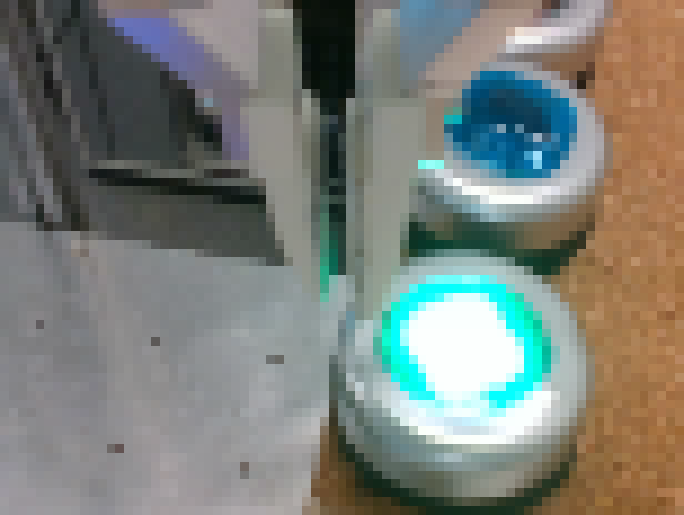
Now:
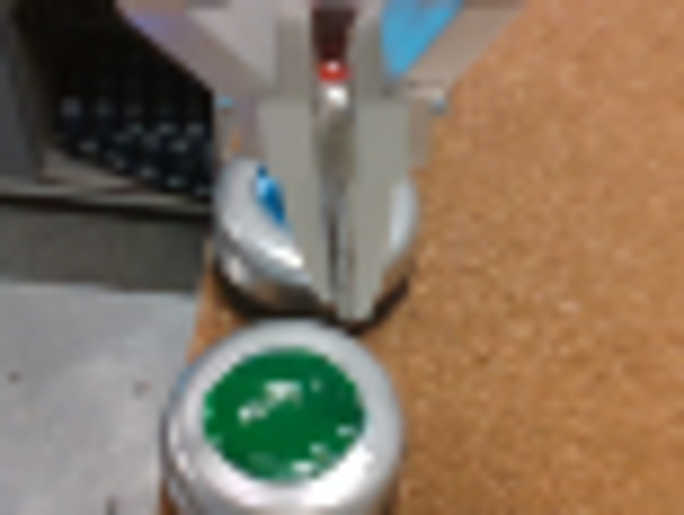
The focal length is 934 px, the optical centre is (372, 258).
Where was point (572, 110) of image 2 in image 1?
out of view
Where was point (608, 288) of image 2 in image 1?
out of view
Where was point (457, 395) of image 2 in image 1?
[641, 350]
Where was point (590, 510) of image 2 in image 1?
out of view
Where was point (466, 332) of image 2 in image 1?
[651, 287]
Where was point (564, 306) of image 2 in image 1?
out of view
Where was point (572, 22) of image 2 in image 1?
out of view
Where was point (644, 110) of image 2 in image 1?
out of view
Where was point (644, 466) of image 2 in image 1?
out of view
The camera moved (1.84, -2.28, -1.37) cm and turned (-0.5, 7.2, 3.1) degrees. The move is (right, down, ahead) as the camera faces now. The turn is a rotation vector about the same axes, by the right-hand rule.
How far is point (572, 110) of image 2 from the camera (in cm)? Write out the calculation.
Match in image 1: out of view, so can't triangulate
Depth by eye ≈ 38.4 cm
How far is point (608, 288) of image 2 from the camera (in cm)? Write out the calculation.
Match in image 1: out of view, so can't triangulate
Depth by eye ≈ 33.2 cm
